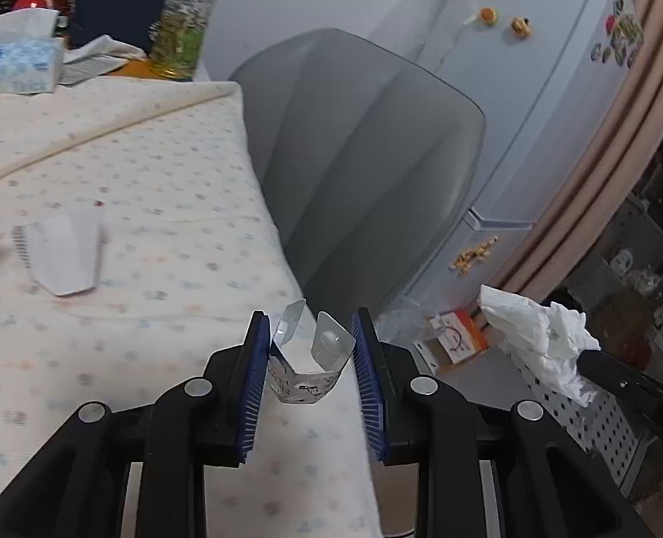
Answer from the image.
How far is the dotted tablecloth at x=105, y=161 from me, looking through this camera? Give it in centimeters. about 27.8 cm
How far is the spot at pixel x=343, y=404 located from the silver pill blister pack at x=306, y=379? Give it in centimeters. about 11.9 cm
Range to the white paper wrapper at x=64, y=257? Give it in centimeters. about 16.9 cm
Hey, which is nearer the camera, the spot at pixel x=463, y=411 or the silver pill blister pack at x=306, y=379? the spot at pixel x=463, y=411
The dotted tablecloth at x=105, y=161 is how far from the spot at pixel x=599, y=318? Give it in centimeters. about 282.1 cm
Which of these is closer to the viewer: the spot at pixel x=218, y=214 or the spot at pixel x=193, y=153? the spot at pixel x=218, y=214
Need depth of the spot at pixel x=343, y=404 from the camera. Give it in centimeters. about 22.4 cm
Tell me the distance between the spot at pixel x=193, y=153 and the white paper wrapper at x=64, y=257. Give it in centimeters. about 21.3 cm
